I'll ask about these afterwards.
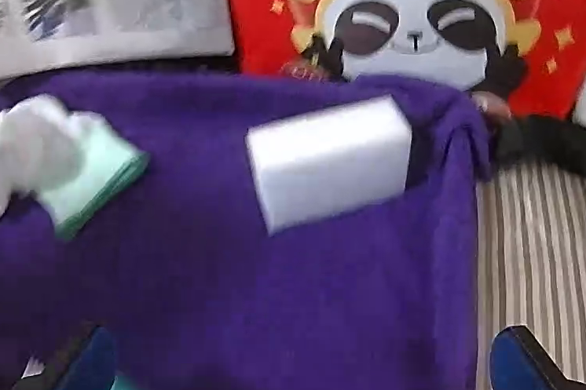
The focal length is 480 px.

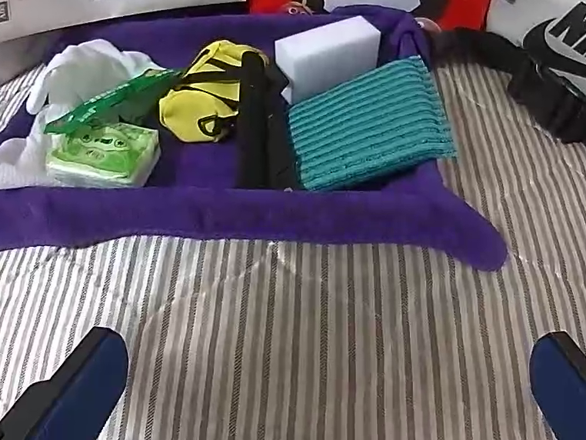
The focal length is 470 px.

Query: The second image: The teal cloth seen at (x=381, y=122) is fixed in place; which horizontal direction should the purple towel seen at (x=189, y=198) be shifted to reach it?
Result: right
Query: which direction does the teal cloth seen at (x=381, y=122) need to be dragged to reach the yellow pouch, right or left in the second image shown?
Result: left
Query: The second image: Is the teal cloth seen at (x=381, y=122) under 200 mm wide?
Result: yes
